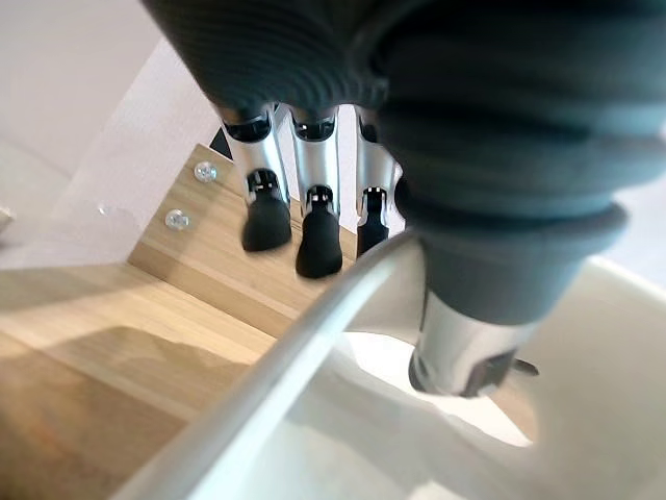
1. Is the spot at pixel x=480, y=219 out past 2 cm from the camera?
yep
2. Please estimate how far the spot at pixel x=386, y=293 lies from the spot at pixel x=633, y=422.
I'd say 10.0 cm.
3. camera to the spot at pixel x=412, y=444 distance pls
Estimated at 10.0 cm.
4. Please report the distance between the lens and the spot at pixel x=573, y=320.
9.0 cm or so.
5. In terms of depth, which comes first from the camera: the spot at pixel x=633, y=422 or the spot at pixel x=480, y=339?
The spot at pixel x=480, y=339 is closest.
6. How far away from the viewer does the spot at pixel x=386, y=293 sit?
Close to 6.9 cm.
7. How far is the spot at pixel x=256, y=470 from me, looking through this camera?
6.1 cm from the camera.
